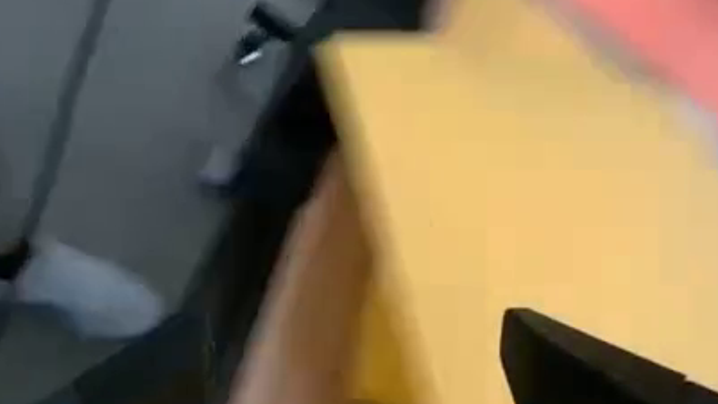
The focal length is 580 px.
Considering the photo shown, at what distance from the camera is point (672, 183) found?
0.324 meters

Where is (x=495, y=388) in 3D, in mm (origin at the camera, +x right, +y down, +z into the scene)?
(43, 59, 183)

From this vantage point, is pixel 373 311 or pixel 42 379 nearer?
pixel 373 311

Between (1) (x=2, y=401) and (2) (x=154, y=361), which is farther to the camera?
(1) (x=2, y=401)

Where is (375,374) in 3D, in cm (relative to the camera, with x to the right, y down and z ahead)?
(0.5, 5.1, 17.0)

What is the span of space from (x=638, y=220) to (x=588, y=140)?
0.045 metres

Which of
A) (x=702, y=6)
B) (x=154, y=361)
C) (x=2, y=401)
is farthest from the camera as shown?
(x=2, y=401)

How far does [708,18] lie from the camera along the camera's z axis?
0.496 meters

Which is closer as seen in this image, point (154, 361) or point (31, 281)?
point (154, 361)

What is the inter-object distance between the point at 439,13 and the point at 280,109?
11.5 centimetres

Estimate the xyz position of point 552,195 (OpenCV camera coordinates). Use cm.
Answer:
(8.1, -0.2, 25.1)

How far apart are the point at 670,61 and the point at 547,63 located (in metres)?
0.156

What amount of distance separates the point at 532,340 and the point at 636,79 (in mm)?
316

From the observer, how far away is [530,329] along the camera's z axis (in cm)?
9.6

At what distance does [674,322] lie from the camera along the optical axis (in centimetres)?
26.5

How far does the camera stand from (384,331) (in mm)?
178

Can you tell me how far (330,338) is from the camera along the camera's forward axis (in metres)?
0.168

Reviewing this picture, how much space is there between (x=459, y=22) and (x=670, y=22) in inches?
9.84

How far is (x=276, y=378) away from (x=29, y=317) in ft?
2.476

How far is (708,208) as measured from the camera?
0.335m

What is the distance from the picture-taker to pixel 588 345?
8.9cm

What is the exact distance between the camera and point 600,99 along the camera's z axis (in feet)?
1.051

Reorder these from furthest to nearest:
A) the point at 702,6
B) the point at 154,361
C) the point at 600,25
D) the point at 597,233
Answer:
the point at 702,6 > the point at 600,25 > the point at 597,233 > the point at 154,361
